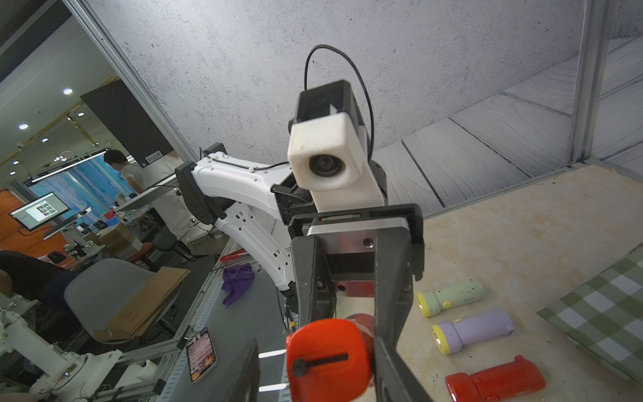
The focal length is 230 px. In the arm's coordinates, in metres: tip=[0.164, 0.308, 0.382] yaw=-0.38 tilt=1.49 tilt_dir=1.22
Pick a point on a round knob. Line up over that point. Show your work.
Round knob: pixel (300, 367)
Spot straight below the gripper: (318, 342)
Gap right in the image: about -0.009 m
Gap up in the image: about -0.006 m
Image right, in the arm's axes = (cos(yaw), sin(yaw)) = (cos(-0.38), sin(-0.38)) = (0.929, -0.371)
Image up, in the arm's axes = (-sin(yaw), cos(yaw)) = (0.371, 0.929)
Move = gap right * image right + gap up * image up = -0.009 * (0.929, -0.371) + (-0.006) * (0.371, 0.929) = (-0.011, -0.002) m
New position = tip + move = (0.164, 0.308) + (-0.011, -0.002) = (0.153, 0.306) m
Length of the move = sqrt((-0.011)^2 + (-0.002)^2) = 0.011 m
Lined up before the move (within 0.02 m)? 0.011 < 0.02, so yes
